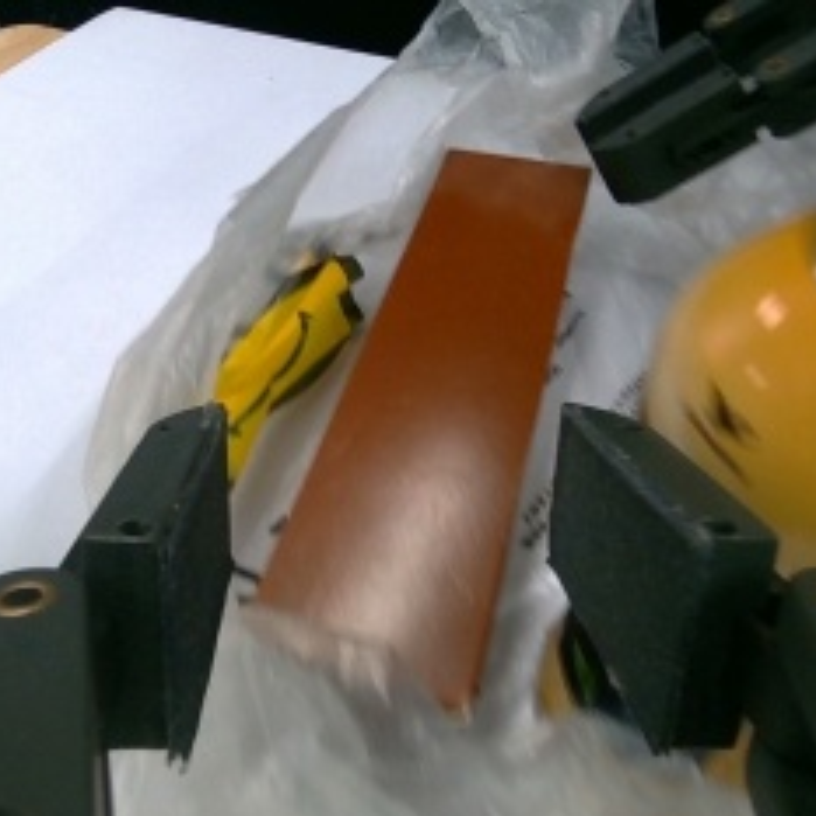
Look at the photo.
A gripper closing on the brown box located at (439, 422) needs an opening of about 4.6 centimeters.
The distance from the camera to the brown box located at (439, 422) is 18.2 centimeters.
